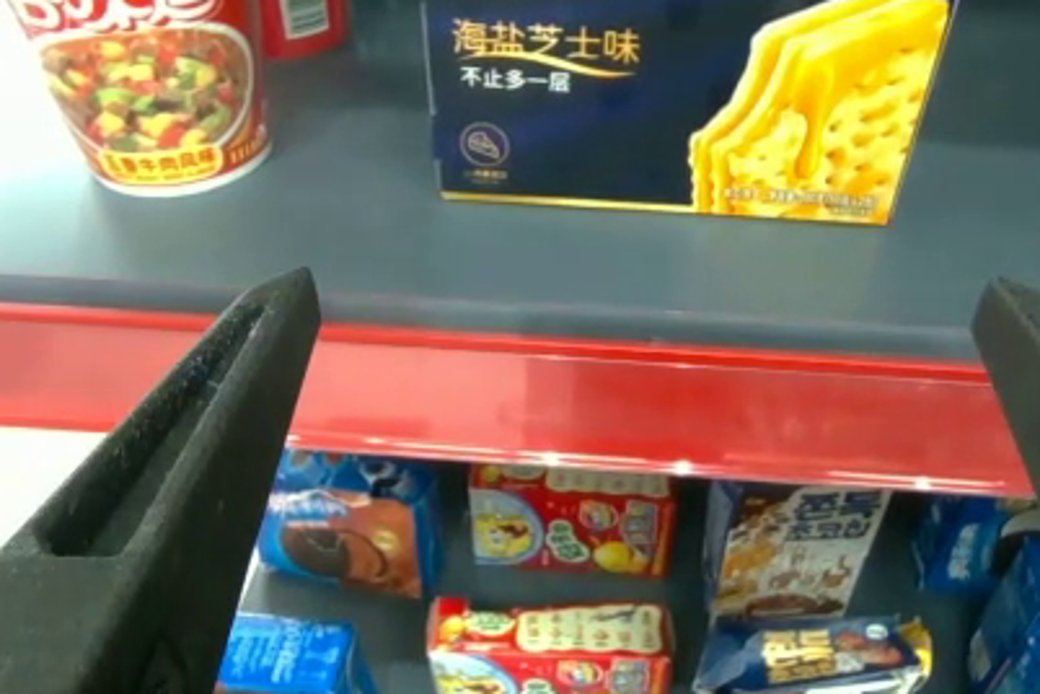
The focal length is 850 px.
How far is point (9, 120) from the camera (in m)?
0.322
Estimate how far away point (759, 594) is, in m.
0.574
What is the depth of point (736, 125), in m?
0.260
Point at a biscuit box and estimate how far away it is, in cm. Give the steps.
Position in the image: (686, 19)
Edge pixels: (424, 29), (941, 52)
Apparent span = √((941 − 424)² + (52 − 29)²) = 518 px
True span ≈ 15.1 cm
Depth = focal length × true span / apparent span = 850 × 15.1 / 518 = 24.8 cm
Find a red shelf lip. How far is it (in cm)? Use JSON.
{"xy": [772, 415], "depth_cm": 23.7}
